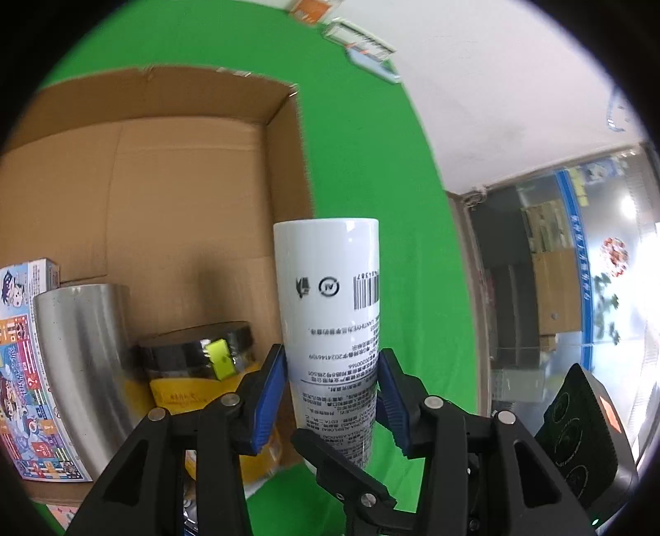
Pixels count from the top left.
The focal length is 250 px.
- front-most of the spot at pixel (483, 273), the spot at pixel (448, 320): spot at pixel (448, 320)
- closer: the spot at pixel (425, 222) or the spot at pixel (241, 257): spot at pixel (241, 257)
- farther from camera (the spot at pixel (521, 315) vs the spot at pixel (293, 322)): spot at pixel (521, 315)
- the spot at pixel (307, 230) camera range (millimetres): 88
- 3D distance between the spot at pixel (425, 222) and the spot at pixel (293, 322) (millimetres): 406
